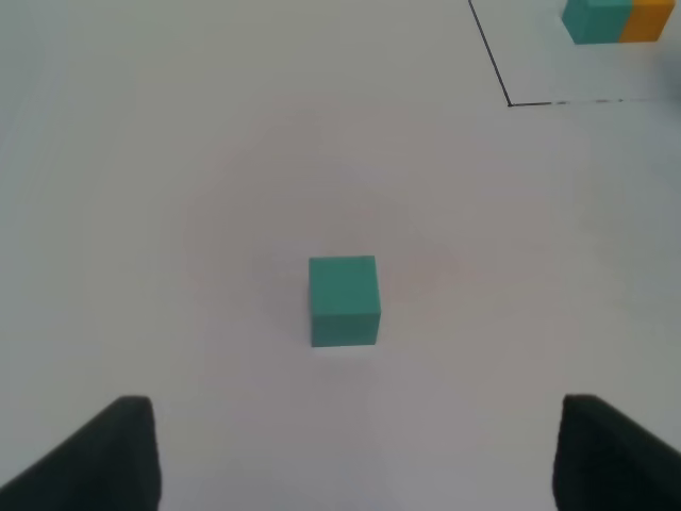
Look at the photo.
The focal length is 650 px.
Prompt: Is it the spot at (577, 278) or the others at (344, 300) that's farther from the camera?
Response: spot at (577, 278)

Prompt: Is it the spot at (591, 314) or the spot at (156, 55) that's farther from the camera?
Response: spot at (156, 55)

Prompt: Is it the spot at (595, 26) or the spot at (312, 221) that's farther from the camera?
Response: spot at (595, 26)

Prompt: Is it the spot at (87, 412) or the spot at (458, 238) that's farther from the camera?
Response: spot at (458, 238)

Prompt: What's the 3D distance the others at (344, 300) to the spot at (595, 26) (centimeters)?
Response: 34.5

Prompt: What's the length of the vector from the spot at (591, 314) to the spot at (87, 412) (centimeters)?
Response: 27.9

